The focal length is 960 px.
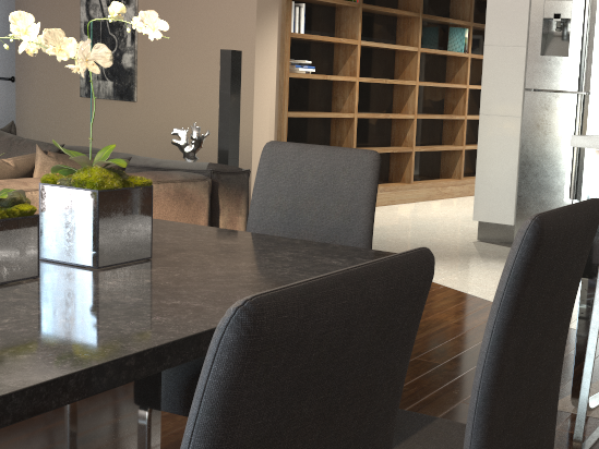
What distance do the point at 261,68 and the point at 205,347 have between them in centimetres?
634

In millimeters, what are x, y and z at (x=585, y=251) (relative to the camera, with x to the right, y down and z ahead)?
(491, 46, 1605)

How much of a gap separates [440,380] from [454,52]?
641 cm

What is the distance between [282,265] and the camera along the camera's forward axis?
198cm

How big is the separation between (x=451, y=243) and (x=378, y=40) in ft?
9.26

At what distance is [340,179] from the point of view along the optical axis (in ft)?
8.35

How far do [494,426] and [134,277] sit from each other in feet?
2.44

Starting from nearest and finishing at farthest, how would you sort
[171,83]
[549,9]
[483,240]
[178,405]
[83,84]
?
[178,405] < [549,9] < [483,240] < [171,83] < [83,84]

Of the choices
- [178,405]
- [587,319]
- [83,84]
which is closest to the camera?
[178,405]

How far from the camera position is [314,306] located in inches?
33.0

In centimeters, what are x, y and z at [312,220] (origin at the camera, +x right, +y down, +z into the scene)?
(4, -1, 258)

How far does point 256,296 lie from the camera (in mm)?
785

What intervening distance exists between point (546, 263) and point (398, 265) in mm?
517

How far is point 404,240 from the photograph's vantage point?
7082mm

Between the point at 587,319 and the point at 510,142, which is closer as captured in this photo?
the point at 587,319

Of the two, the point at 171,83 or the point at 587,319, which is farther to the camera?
the point at 171,83

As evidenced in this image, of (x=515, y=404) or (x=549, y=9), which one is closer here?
(x=515, y=404)

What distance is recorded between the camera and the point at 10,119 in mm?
9939

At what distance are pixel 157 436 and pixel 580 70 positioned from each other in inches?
210

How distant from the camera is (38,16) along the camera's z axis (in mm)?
9402

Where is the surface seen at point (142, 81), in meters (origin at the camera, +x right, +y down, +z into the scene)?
(-1.32, -1.23, 8.50)

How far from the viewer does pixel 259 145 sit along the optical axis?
7.74 m

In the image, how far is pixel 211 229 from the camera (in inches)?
95.1
